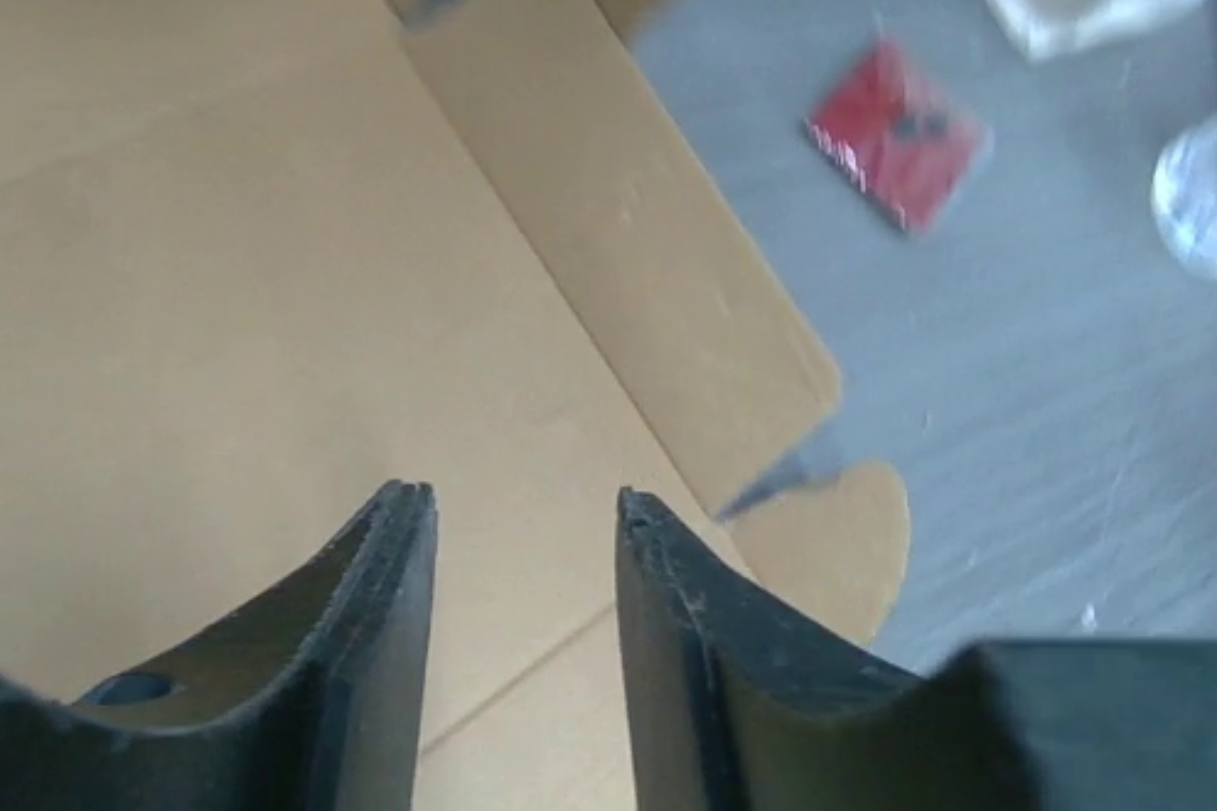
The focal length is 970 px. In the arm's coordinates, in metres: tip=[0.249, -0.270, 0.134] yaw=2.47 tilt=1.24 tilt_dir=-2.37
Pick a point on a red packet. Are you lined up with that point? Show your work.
Red packet: pixel (891, 131)
Where the gripper would land, going straight down: (370, 604)
Offset right in the picture: about 0.185 m
Offset up in the picture: about 0.182 m
Picture right, in the arm's axes = (cos(yaw), sin(yaw)) = (cos(2.47), sin(2.47)) = (-0.783, 0.622)
Picture up, in the arm's axes = (-sin(yaw), cos(yaw)) = (-0.622, -0.783)
Move = offset right * picture right + offset up * picture up = 0.185 * (-0.783, 0.622) + 0.182 * (-0.622, -0.783) = (-0.258, -0.027) m
Goal = tip + move = (0.249, -0.270) + (-0.258, -0.027) = (-0.009, -0.297) m
Length of the move = sqrt((-0.258)^2 + (-0.027)^2) = 0.259 m
Lined up (within 0.02 m)? 0.259 >= 0.02, so no
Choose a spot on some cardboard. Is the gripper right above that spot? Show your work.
Cardboard: pixel (158, 254)
Where the gripper would land, going straight down: (370, 604)
Offset right in the picture: about -0.063 m
Offset up in the picture: about 0.087 m
Picture right, in the arm's axes = (cos(yaw), sin(yaw)) = (cos(2.47), sin(2.47)) = (-0.783, 0.622)
Picture up, in the arm's axes = (-sin(yaw), cos(yaw)) = (-0.622, -0.783)
Move = offset right * picture right + offset up * picture up = -0.063 * (-0.783, 0.622) + 0.087 * (-0.622, -0.783) = (-0.005, -0.107) m
Goal = tip + move = (0.249, -0.270) + (-0.005, -0.107) = (0.244, -0.377) m
Length of the move = sqrt((-0.005)^2 + (-0.107)^2) = 0.107 m
Lined up (within 0.02 m)? 0.107 >= 0.02, so no
